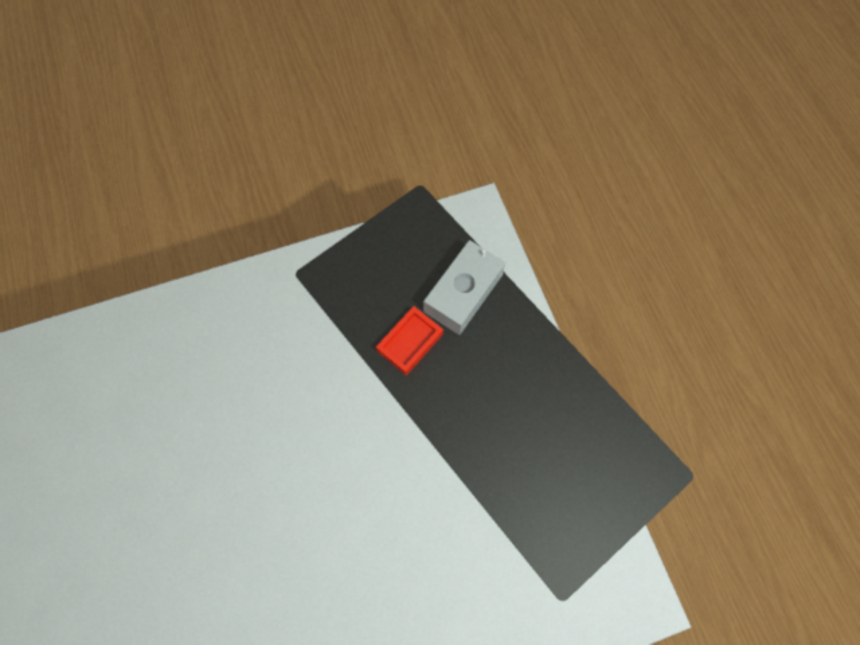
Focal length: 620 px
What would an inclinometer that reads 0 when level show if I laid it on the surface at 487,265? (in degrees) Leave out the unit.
0
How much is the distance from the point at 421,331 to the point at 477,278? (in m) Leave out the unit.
0.128
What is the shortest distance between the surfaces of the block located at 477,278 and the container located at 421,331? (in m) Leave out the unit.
0.010
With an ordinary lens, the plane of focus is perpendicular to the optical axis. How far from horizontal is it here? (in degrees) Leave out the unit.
20
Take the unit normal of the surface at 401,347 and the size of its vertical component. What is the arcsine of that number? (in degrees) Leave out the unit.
90
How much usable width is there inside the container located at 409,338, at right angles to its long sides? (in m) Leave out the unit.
0.049
